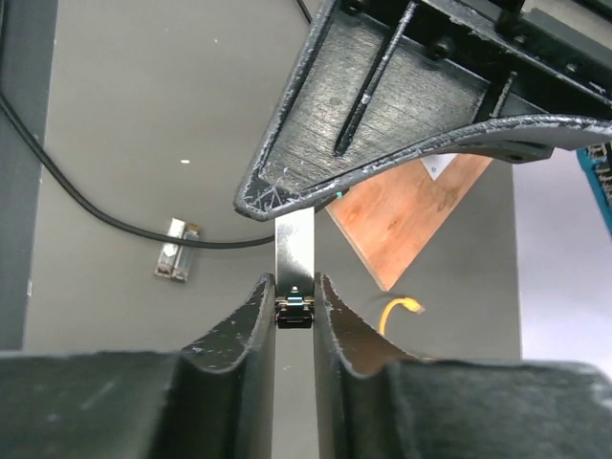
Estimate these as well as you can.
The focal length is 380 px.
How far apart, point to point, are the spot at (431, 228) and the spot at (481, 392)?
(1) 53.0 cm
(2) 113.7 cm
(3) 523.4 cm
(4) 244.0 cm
1
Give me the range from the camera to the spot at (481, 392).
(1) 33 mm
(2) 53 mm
1
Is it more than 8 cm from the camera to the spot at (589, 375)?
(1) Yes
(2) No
2
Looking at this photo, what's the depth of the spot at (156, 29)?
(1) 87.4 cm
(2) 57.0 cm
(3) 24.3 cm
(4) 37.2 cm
4
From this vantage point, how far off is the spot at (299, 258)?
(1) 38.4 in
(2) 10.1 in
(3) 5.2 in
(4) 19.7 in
3
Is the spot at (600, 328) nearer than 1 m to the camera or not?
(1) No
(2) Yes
2
